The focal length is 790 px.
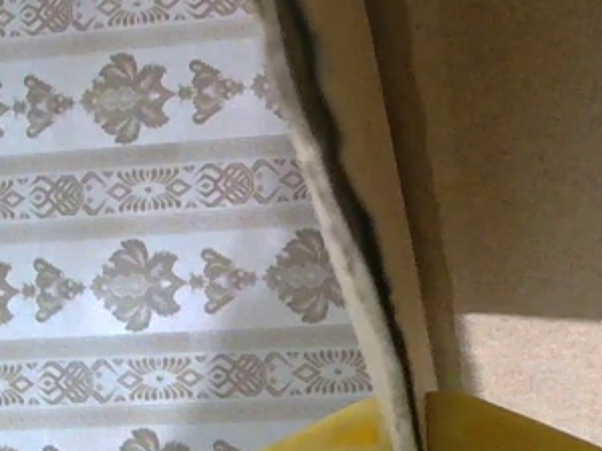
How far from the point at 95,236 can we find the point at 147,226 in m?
0.04

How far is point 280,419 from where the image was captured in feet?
1.97

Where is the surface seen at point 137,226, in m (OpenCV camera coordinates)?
(-0.121, -0.001, 0.619)

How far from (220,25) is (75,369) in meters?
0.28

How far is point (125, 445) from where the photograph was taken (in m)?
0.63

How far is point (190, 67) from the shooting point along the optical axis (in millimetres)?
599

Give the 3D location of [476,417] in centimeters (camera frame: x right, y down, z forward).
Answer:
(1.9, 2.0, 8.5)

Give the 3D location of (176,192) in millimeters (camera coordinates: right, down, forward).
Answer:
(-92, -26, 609)

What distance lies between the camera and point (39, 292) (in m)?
0.64

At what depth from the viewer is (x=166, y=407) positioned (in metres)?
0.62

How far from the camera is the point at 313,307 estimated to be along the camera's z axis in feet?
1.93

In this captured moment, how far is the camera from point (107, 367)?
63.2cm

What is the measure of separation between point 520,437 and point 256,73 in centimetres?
52.8

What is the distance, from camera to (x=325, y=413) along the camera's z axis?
1.943ft

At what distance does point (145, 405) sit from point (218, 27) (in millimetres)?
288

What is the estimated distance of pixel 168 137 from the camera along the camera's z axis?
608 mm
